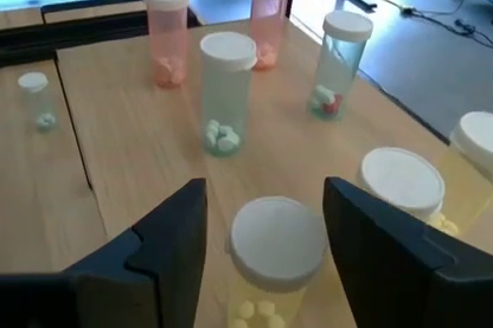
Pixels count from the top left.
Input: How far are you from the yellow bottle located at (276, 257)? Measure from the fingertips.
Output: 0.7in
